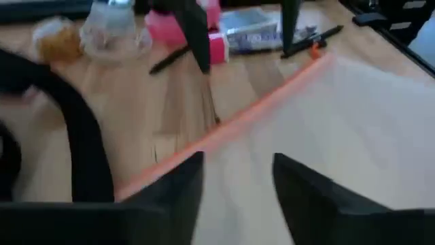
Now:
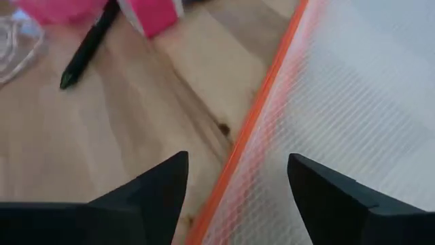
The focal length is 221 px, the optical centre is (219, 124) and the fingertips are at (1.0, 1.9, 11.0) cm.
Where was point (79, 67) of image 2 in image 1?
[161, 66]
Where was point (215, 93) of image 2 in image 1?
[223, 103]
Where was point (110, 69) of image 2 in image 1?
[177, 73]
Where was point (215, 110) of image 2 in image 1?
[218, 110]
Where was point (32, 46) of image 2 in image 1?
[144, 48]
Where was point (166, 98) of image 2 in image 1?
[196, 97]
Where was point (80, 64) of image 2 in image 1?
[163, 65]
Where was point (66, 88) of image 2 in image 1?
[150, 74]
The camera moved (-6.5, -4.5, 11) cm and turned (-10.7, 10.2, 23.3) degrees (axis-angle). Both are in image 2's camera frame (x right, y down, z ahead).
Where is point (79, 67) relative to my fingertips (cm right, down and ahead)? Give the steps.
In image 1: (161, 66)
Lens distortion: small, but the shift is too small to rely on once the turn is undone
Estimated depth ≈ 19.9 cm
Right of the camera ≈ -12.8 cm
Down from the camera ≈ -5.3 cm
From the fingertips = (right, down, depth) - fingertips = (-12.8, -5.3, 19.9) - (1.0, 1.9, 11.0) = (-13.8, -7.2, 8.9) cm
Is that point where the fingertips would close? no
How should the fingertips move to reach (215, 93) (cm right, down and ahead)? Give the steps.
In image 1: (223, 103)
Lens distortion: small
Without the rotation = (223, 103) rotated by (10.7, -10.2, -23.3) degrees = (166, 69)
Shift in x = 166 - 215 = -49 px
Pixels from centre = 166 - 219 = -53 px
Depth = (focal length × move right - pixels from centre × move ahead) / shift = (221 × (-6.5) - (-53) × 11) / (-49) = (-1436.5 - (-583)) / (-49) = -853.5 / (-49) = 17.4 cm
Right of the camera = (x - centre x) × depth / focal length = (215 - 219) × 17.4 / 221 = -0.3 cm
Down from the camera = (y - centre y) × depth / focal length = (93 - 124) × 17.4 / 221 = -2.4 cm
From the fingertips = (right, down, depth) - fingertips = (-0.3, -2.4, 17.4) - (1.0, 1.9, 11.0) = (-1.3, -4.3, 6.4) cm
Is that point where the fingertips would close? no
